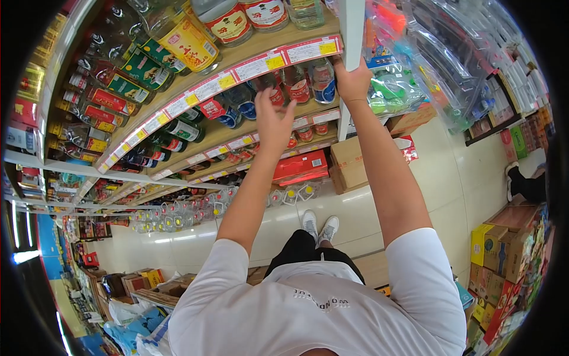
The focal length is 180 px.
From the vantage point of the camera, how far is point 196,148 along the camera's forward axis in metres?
0.64

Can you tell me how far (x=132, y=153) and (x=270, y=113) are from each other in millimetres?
625

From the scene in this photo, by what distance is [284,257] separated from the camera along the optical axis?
799mm

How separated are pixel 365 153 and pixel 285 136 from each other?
169 mm

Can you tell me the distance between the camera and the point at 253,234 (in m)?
0.40

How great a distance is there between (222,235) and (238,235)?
0.04 meters

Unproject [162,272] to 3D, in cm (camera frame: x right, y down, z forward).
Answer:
(-174.6, 135.0, 196.1)

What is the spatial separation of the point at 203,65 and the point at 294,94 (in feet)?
0.93

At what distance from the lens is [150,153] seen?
0.62m

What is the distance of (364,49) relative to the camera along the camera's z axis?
1.231 ft

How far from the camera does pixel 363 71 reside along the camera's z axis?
303mm

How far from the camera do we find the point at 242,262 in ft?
1.09

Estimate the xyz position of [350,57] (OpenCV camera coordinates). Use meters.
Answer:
(0.125, -0.225, 0.266)

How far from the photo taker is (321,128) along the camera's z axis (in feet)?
2.41

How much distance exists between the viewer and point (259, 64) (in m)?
0.27

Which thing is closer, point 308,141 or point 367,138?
point 367,138

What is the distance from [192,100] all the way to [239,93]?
171 mm

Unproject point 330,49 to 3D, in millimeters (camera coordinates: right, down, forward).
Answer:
(81, -224, 249)

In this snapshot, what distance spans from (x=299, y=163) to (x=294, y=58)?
70.3cm
